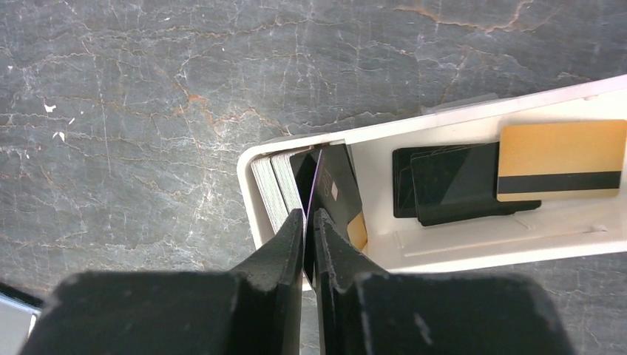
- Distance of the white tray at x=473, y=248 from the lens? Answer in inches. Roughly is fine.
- about 8 in
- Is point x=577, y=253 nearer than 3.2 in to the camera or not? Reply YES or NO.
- NO
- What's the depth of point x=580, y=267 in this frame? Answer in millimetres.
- about 247 mm
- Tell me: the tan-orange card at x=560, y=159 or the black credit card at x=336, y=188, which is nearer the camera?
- the black credit card
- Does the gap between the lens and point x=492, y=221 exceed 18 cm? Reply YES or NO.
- YES
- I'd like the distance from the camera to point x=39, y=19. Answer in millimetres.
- about 262 mm
